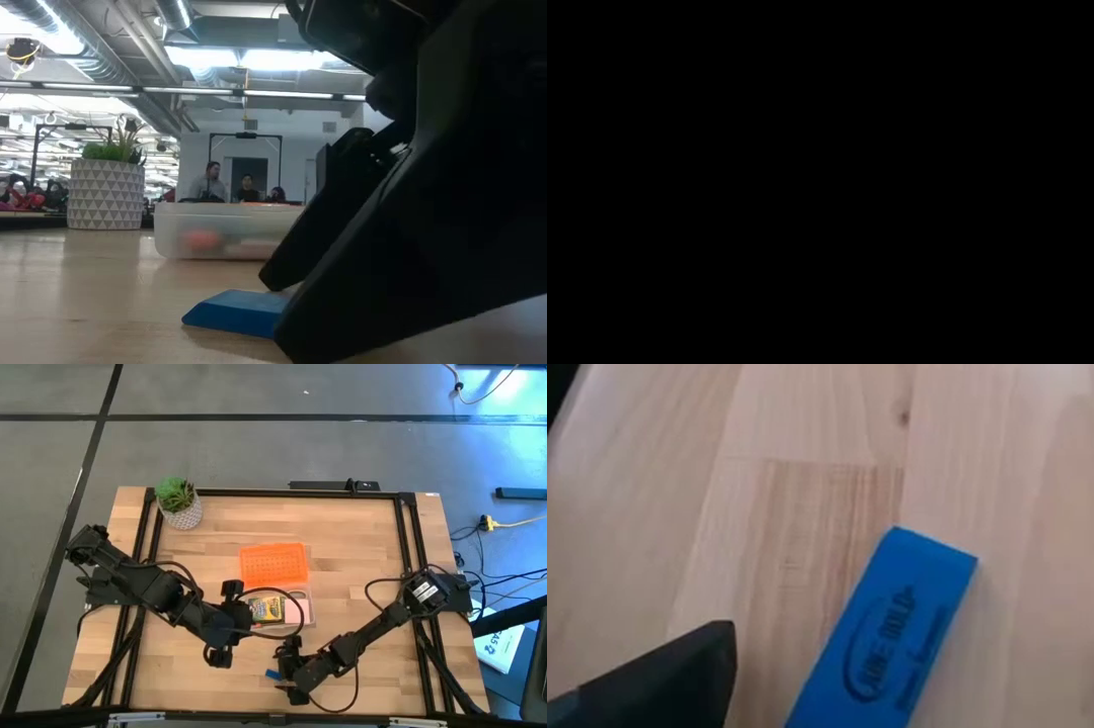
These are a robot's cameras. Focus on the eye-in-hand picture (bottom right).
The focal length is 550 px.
[request] Tell me whether the blue block located at (883, 648) is left or right of the end effector.
[reply] left
[request] vertical offset, wrist-cam image, gripper line to the blue block located at (883, 648)
In centimeters, please.
[reply] 0.6 up
